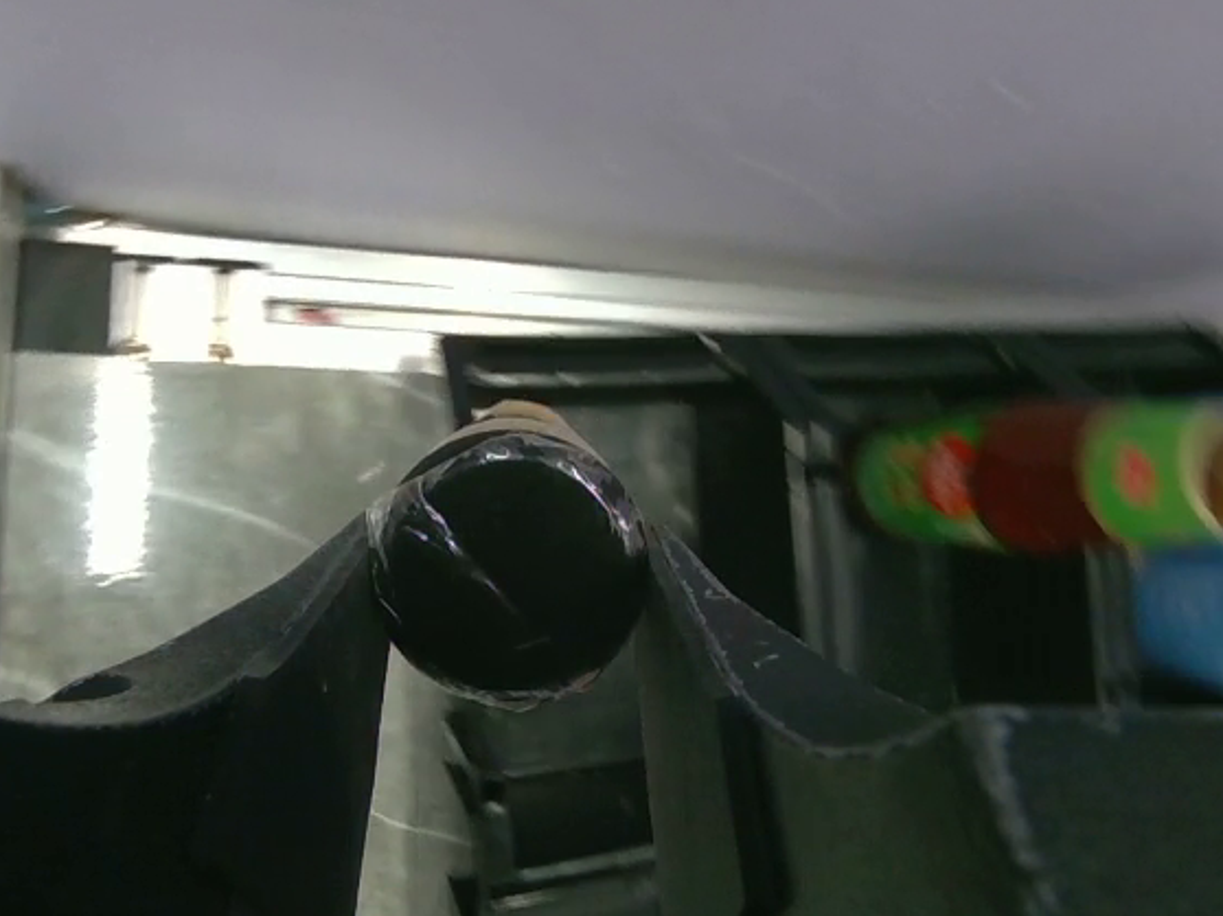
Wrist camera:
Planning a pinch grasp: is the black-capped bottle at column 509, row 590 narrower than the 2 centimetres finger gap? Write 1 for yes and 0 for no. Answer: 0
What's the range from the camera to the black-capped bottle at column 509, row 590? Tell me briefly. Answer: It's roughly 12.7 centimetres from the lens.
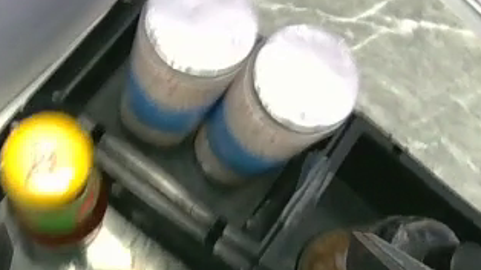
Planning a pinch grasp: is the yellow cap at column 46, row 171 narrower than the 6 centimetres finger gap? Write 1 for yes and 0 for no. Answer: 1
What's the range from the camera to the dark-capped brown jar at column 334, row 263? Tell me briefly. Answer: It's roughly 38.4 centimetres from the lens.
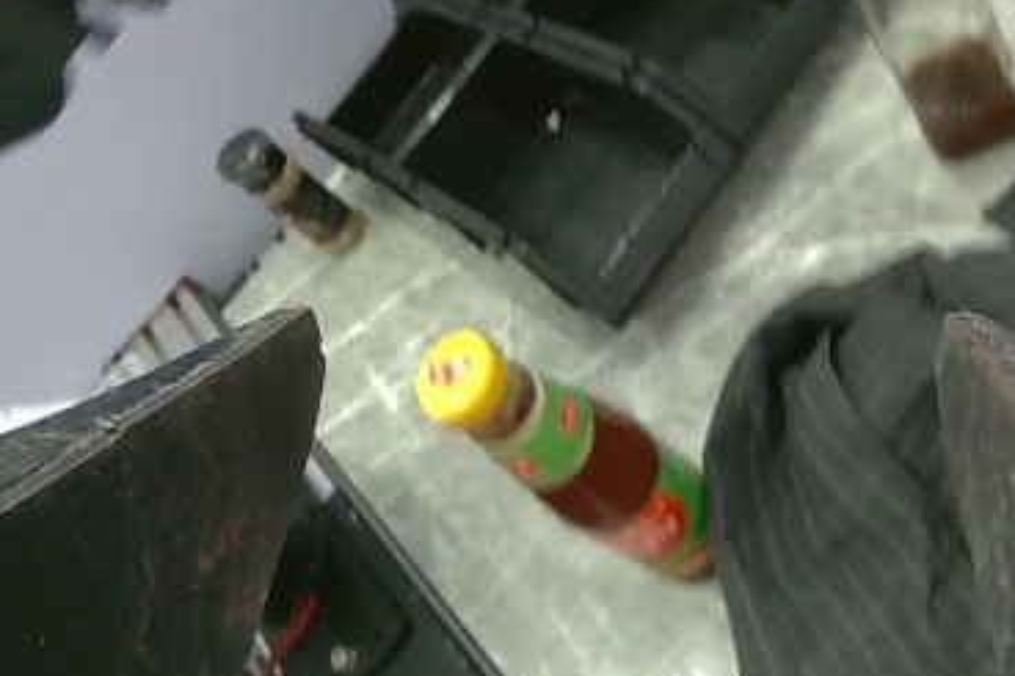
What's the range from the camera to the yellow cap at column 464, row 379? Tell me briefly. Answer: It's roughly 38.2 centimetres from the lens.
